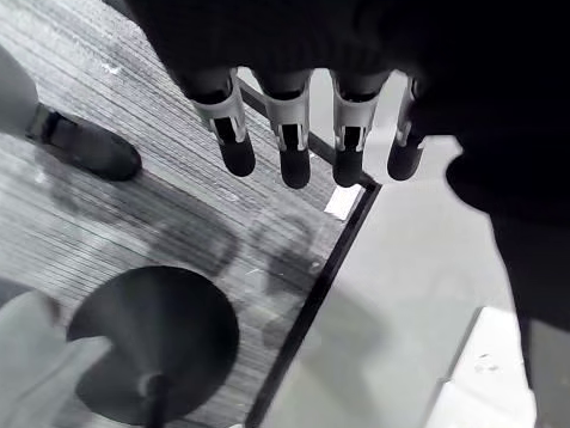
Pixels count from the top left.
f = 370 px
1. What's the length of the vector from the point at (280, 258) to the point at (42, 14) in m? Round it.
0.48
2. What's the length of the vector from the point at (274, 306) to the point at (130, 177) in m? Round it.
0.32
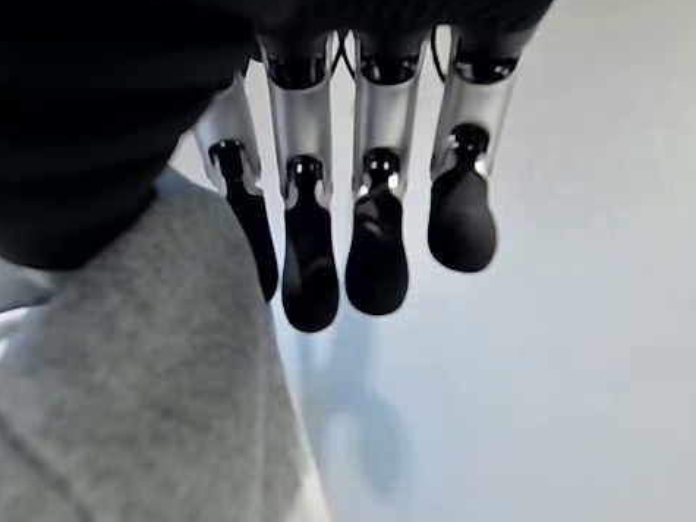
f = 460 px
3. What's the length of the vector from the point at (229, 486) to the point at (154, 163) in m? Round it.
0.06
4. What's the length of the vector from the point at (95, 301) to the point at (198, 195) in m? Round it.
0.03
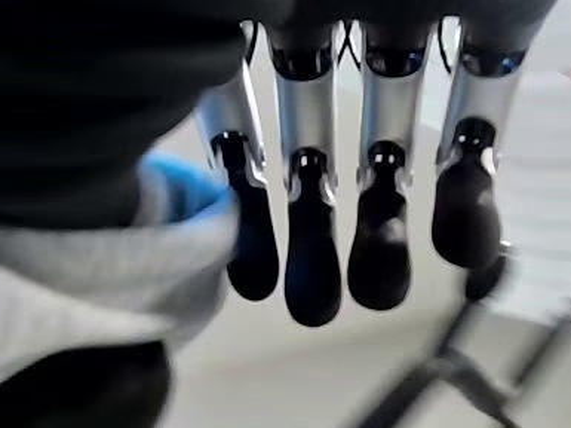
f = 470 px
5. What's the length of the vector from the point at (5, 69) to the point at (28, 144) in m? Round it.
0.01
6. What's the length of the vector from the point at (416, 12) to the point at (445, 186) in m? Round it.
0.06
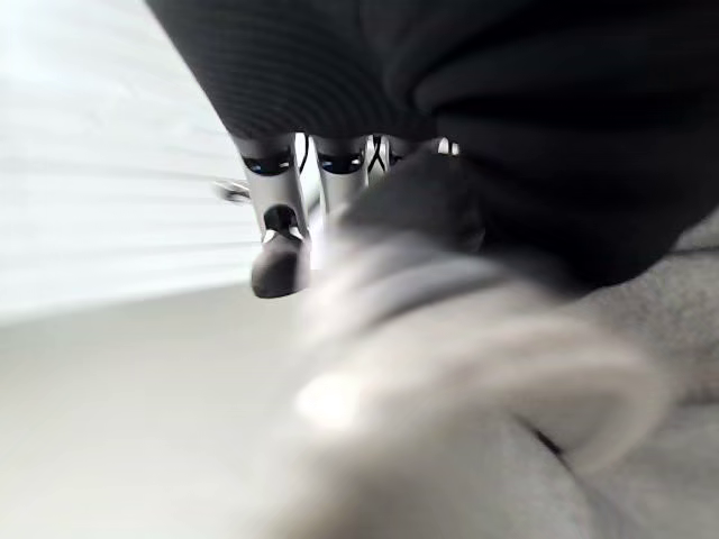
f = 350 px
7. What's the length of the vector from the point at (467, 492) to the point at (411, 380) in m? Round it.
0.03
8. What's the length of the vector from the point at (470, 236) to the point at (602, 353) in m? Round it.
0.04
